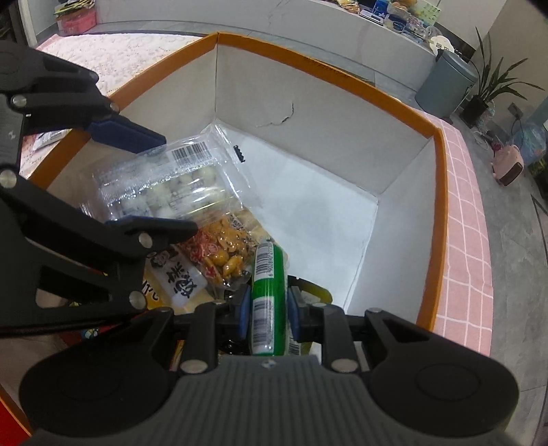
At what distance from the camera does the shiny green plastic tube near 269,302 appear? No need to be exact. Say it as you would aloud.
twelve centimetres
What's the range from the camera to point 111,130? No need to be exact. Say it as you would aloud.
eleven centimetres
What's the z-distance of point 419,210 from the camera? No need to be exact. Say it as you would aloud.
fifteen centimetres
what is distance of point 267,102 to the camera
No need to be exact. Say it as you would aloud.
twenty-one centimetres
